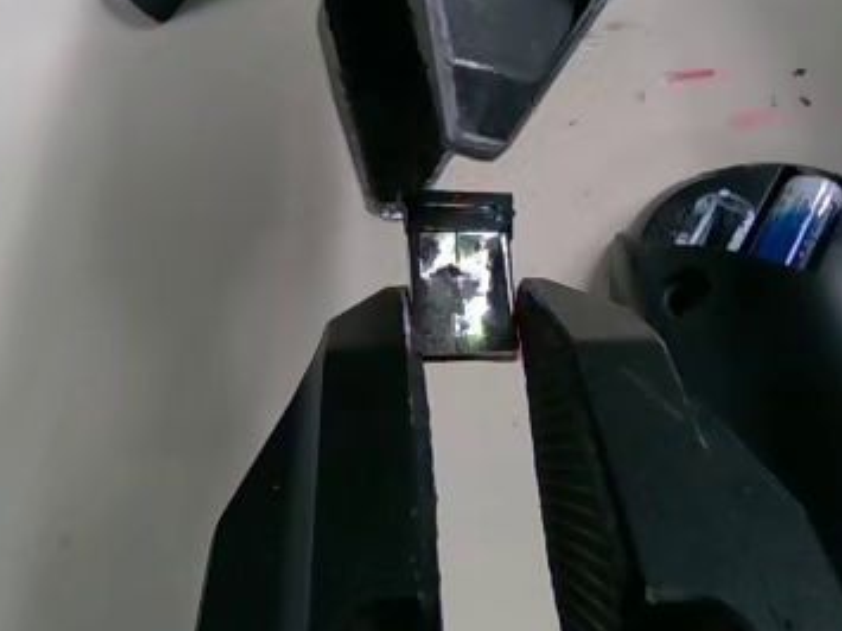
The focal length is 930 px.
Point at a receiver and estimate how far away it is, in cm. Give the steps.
Pixel: (461, 273)
Opposite edges: (460, 192), (463, 358)
Size in pixels = √((463 - 460)² + (358 - 192)²) = 166 px
Physical size ≈ 1.8 cm
Depth = focal length · physical size / size in pixels = 930 · 1.8 / 166 = 10.1 cm
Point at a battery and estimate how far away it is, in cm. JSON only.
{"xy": [786, 221], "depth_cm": 17.7}
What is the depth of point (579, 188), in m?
0.222
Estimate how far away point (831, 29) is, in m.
0.232
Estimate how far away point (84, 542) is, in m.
0.199
